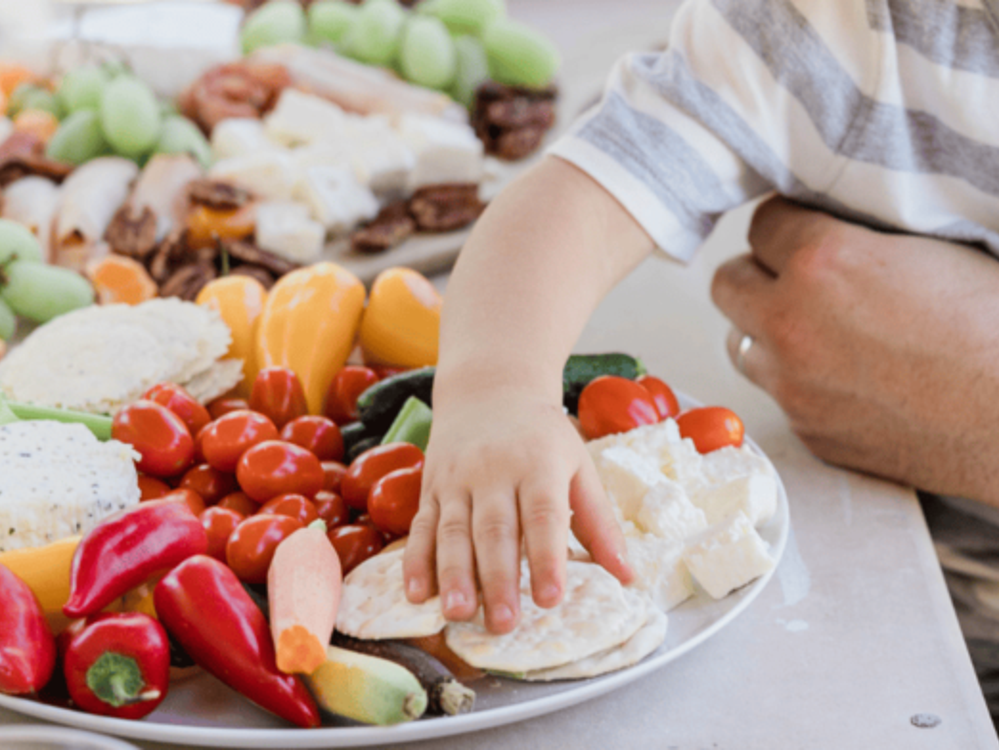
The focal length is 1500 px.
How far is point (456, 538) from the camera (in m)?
0.450
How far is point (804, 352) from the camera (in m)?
0.632
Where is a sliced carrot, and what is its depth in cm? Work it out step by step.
Location: (303, 599)
Endpoints: (299, 672), (309, 529)
Size in pixels = √((309 - 299)² + (672 - 529)²) = 143 px
Physical size ≈ 4.3 cm
Distance from the camera = focal length · physical size / size in pixels = 1500 · 4.3 / 143 = 45.1 cm
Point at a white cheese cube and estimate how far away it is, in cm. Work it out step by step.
Location: (728, 557)
Endpoints: (693, 578), (762, 538)
Size in pixels = √((762 - 693)² + (578 - 538)²) = 80 px
Physical size ≈ 2.6 cm
Distance from the camera = focal length · physical size / size in pixels = 1500 · 2.6 / 80 = 48.8 cm
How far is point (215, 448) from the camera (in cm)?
55.9
